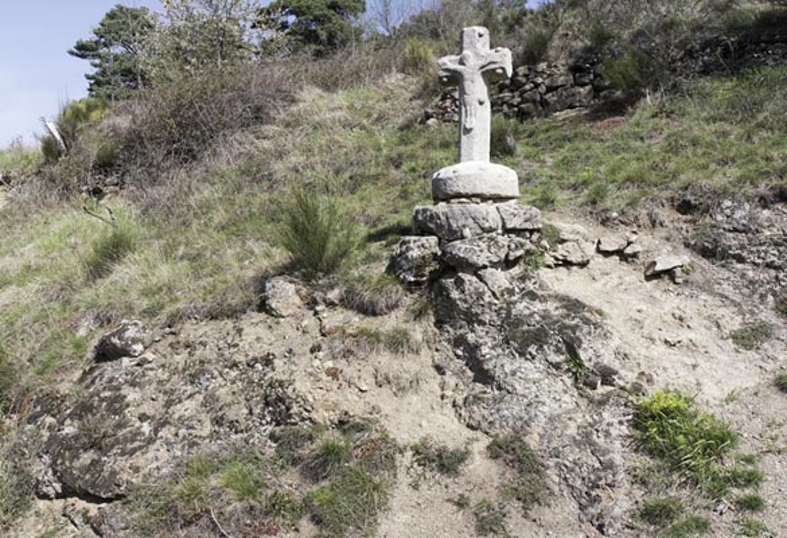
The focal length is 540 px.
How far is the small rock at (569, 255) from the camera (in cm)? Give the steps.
Opposite edges: (551, 252), (592, 254)
True size ~ 37.3 cm
Size in pixels = sqrt((592 - 551)**2 + (254 - 252)**2) = 41 px
Depth = focal length * true size / size in pixels = 540 * 37.3 / 41 = 491.3 cm
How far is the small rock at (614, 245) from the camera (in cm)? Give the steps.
Opposite edges: (596, 244), (627, 243)
True size ~ 29.9 cm
Size in pixels = sqrt((627 - 596)**2 + (244 - 243)**2) = 31 px
Depth = focal length * true size / size in pixels = 540 * 29.9 / 31 = 520.8 cm
